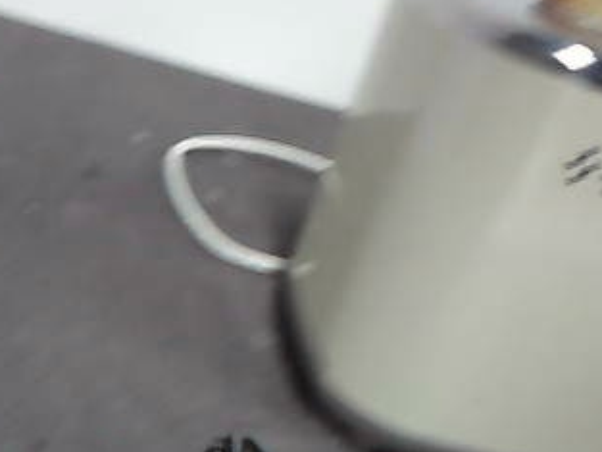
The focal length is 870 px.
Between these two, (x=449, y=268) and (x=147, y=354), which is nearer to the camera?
(x=449, y=268)

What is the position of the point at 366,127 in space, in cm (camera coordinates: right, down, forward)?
(2.7, -4.1, 37.0)

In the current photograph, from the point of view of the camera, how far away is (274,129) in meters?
0.69

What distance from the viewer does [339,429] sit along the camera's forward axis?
14.64 inches

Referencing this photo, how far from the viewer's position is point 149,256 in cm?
45.0

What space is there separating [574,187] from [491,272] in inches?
1.56

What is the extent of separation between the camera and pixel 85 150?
539mm

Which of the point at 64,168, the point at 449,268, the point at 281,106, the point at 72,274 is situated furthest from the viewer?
the point at 281,106

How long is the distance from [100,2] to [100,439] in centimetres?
52.7

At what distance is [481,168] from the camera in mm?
302

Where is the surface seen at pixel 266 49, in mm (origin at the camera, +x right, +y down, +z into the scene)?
(-32, -158, 796)

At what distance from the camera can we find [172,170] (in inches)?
21.45

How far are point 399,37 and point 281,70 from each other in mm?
458

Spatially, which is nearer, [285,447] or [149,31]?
[285,447]

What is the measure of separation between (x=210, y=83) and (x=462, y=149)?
476 mm

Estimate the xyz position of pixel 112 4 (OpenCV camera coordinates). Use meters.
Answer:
(-0.162, -0.190, 0.758)

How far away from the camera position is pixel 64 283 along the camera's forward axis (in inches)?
15.77

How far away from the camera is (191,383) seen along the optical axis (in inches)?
14.36

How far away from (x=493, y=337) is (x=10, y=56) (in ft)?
1.51

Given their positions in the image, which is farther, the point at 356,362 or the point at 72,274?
the point at 72,274

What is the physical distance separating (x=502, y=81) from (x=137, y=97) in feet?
1.37

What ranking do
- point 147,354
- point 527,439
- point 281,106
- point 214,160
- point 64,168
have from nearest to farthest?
point 527,439, point 147,354, point 64,168, point 214,160, point 281,106

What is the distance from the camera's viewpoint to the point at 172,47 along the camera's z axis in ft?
2.57
